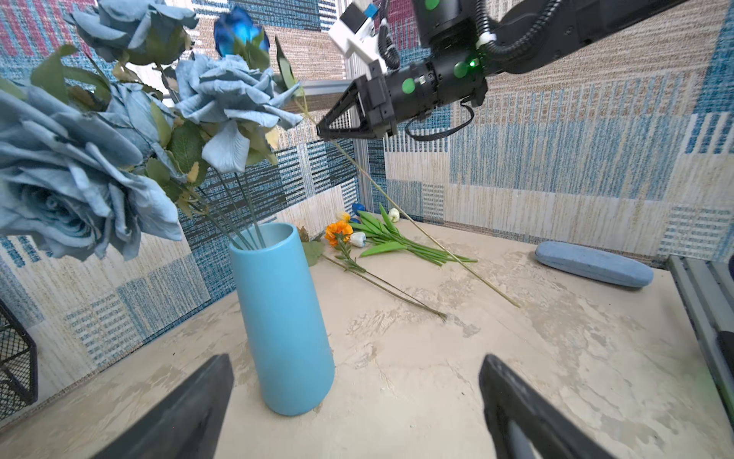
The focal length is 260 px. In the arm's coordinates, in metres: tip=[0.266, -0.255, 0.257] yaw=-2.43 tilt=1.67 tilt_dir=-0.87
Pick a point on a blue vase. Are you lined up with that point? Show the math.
Blue vase: pixel (276, 292)
Going straight down, the gripper lands: below the image
Offset right in the image ~ -0.086 m
Offset up in the image ~ 0.155 m
Image right, in the arm's axes = (cos(yaw), sin(yaw)) = (cos(-2.43), sin(-2.43)) = (-0.757, -0.653)
Image up, in the arm's axes = (-sin(yaw), cos(yaw)) = (0.653, -0.757)
Move = offset right * image right + offset up * image up = -0.086 * (-0.757, -0.653) + 0.155 * (0.653, -0.757) = (0.166, -0.061) m
Target = tip + move = (0.266, -0.255) + (0.166, -0.061) = (0.432, -0.316) m
Length of the move = sqrt(0.166**2 + (-0.061)**2) = 0.177 m
Lined up (within 0.02 m)? 0.177 >= 0.02, so no
